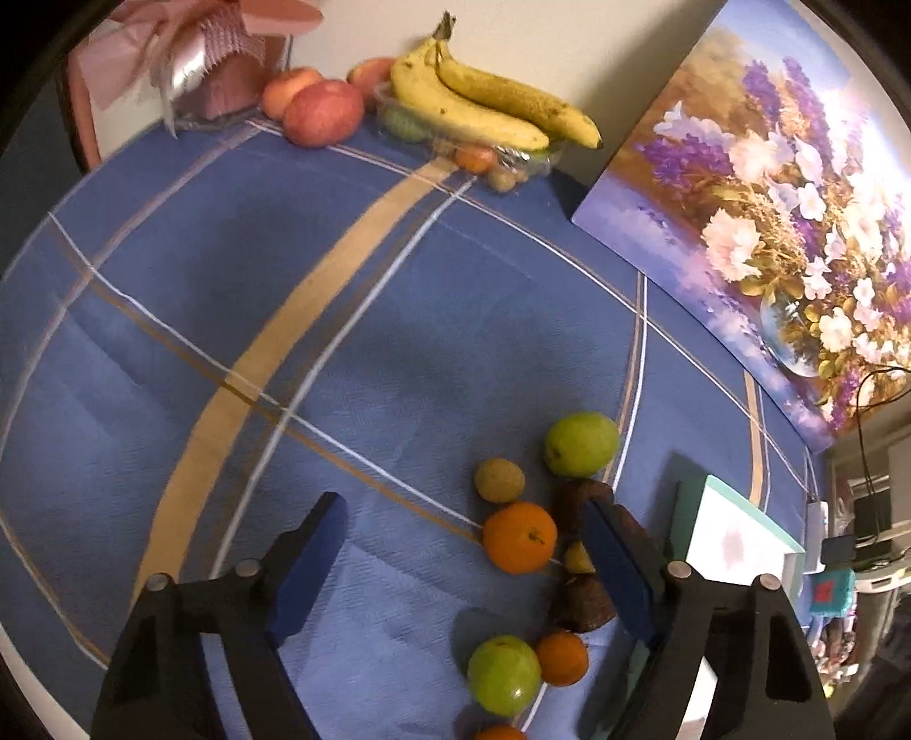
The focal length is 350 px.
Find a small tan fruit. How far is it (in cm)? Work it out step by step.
Position in the image: (498, 479)
Edges: (474, 481), (525, 481)
Apparent size = 525 - 474 = 51 px
Actual size: about 2.7 cm
Distance from the camera = focal length * actual size / apparent size = 350 * 2.7 / 51 = 18.5 cm
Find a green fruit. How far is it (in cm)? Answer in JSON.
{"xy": [583, 440], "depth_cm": 18.5}
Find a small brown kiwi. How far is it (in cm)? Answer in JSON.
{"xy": [583, 607], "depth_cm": 15.5}
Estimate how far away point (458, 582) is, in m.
0.168
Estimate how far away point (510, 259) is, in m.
0.254
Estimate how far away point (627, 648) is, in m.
0.181
